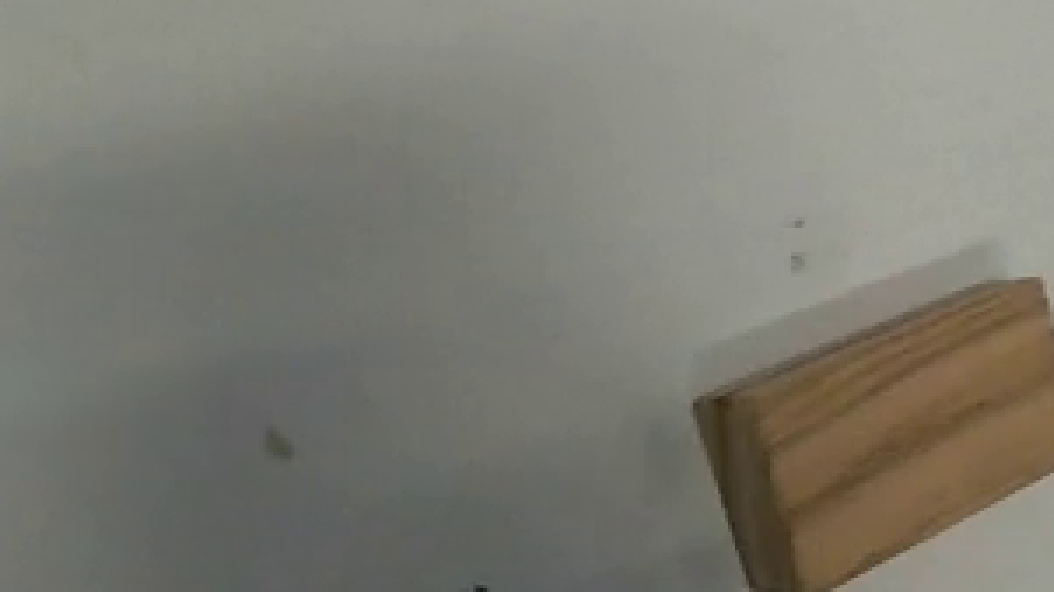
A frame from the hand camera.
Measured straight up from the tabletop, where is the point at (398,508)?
Around 0.0 cm.
